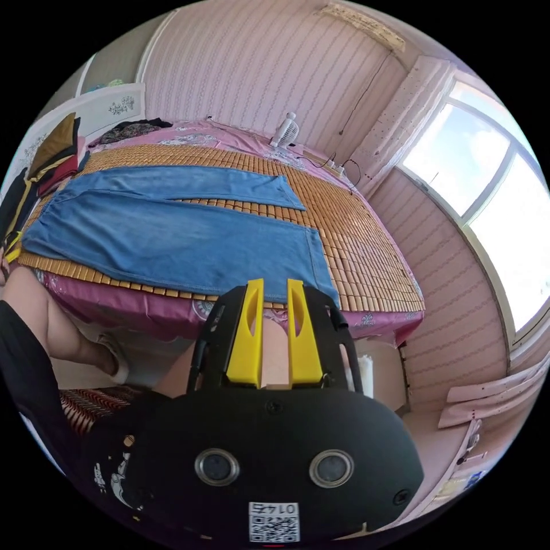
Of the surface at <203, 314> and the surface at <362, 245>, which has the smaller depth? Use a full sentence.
Of the surface at <203, 314> and the surface at <362, 245>, the shallower in depth is the surface at <203, 314>.

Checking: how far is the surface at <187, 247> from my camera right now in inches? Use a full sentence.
The surface at <187, 247> sits 11.4 in from the camera.

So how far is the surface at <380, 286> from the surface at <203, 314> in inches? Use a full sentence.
The estimated distance from the surface at <203, 314> to the surface at <380, 286> is 19.4 in.

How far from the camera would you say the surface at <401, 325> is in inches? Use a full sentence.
The scene depth at the surface at <401, 325> is 20.7 in.

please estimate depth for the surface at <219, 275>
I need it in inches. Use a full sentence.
From the look of it, the surface at <219, 275> is 11.2 in from the camera.

